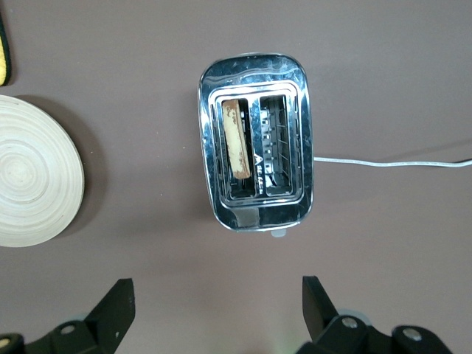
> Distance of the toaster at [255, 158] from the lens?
Roughly 400 mm.
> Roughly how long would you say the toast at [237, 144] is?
Roughly 102 mm.
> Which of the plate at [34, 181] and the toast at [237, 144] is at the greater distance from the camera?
The plate.
